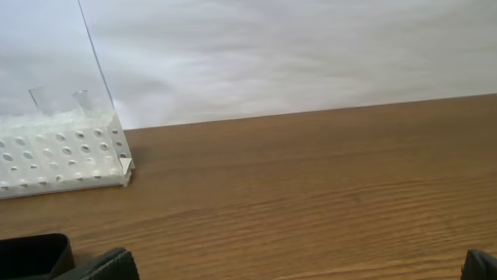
> The white perforated plastic rack at pixel [54, 152] — left of the gripper or not?
[A] No
[B] Yes
[B] Yes
> The white perforated plastic rack at pixel [54, 152]: still ahead of the fingertips after they advance 5 inches in the direction they face?
[A] No
[B] Yes
[B] Yes
